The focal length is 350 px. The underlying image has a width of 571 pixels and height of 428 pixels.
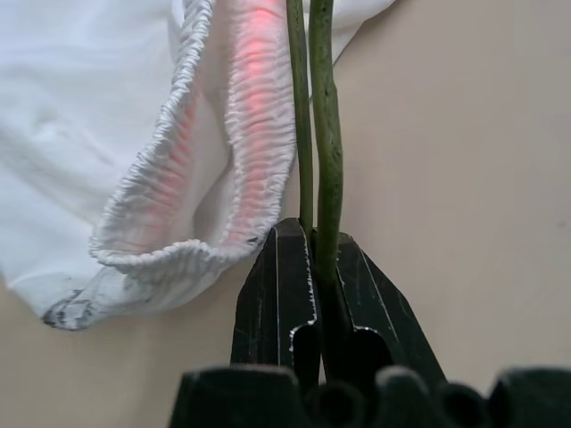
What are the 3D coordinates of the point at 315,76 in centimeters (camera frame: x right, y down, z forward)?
(0.6, -2.5, 6.3)

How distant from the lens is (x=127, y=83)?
150 mm

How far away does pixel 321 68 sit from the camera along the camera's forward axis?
0.205ft

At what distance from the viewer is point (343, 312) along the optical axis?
0.205ft

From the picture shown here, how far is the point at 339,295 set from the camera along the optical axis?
65 mm

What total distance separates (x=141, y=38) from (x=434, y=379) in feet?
0.535

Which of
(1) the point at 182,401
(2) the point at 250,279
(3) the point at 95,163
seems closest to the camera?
(1) the point at 182,401

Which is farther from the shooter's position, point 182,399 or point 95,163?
point 95,163

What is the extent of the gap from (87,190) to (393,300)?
0.378 ft

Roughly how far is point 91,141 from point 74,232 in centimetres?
3.4

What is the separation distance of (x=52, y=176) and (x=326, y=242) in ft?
0.379

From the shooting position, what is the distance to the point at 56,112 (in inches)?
5.36

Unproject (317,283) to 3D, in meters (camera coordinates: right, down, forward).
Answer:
(0.007, 0.013, 0.068)

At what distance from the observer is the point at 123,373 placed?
0.405 ft

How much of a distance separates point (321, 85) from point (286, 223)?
32 mm

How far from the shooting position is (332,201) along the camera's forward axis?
6.6 cm

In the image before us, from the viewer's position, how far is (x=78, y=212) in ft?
0.427

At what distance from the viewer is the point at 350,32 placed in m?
0.167

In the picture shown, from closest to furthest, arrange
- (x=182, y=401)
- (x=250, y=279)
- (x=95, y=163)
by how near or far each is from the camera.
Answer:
(x=182, y=401) → (x=250, y=279) → (x=95, y=163)

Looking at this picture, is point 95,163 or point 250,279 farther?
point 95,163

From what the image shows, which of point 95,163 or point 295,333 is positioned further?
point 95,163

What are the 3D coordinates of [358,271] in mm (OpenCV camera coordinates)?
(15, 11, 69)
